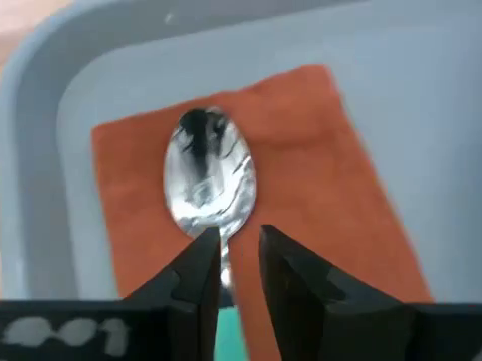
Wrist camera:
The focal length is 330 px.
[INFO] alignment offset from the gripper axis to the spoon at pixel (209, 181): left 1.2 centimeters, then up 0.7 centimeters
